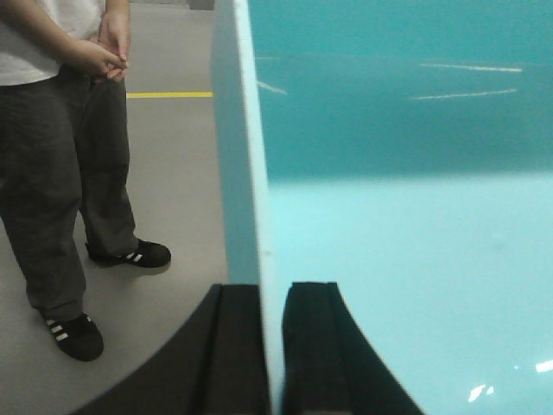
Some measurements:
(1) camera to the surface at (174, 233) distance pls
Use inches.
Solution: 65.1 in.
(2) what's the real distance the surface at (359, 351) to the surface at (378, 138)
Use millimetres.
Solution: 180 mm.
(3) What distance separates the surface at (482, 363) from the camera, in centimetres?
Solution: 22.1 cm.
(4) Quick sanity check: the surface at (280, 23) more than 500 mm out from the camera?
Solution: No.
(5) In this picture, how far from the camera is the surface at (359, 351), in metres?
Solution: 0.084 m.
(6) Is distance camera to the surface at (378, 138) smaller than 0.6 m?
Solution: Yes.
